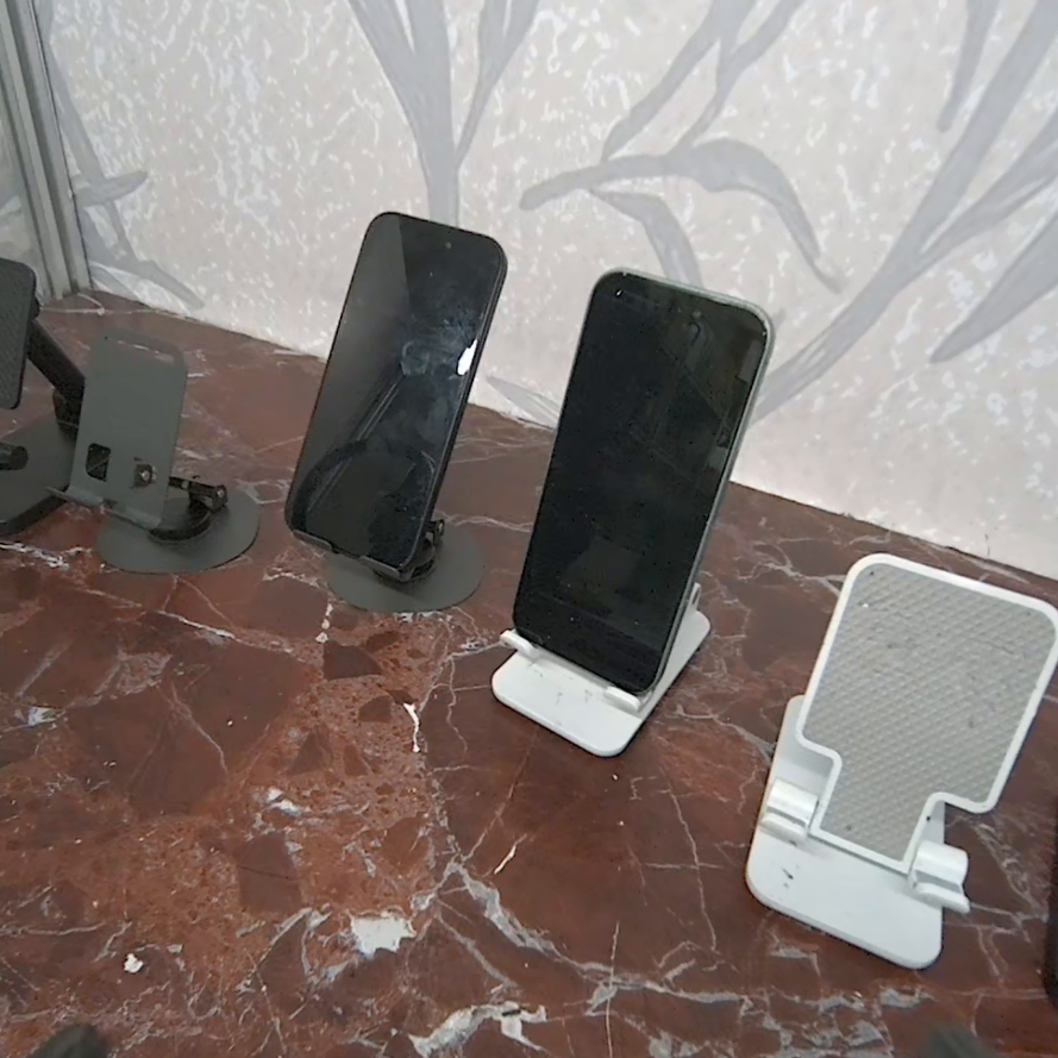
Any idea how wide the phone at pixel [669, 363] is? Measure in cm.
6.9
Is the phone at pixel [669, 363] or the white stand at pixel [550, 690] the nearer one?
phone
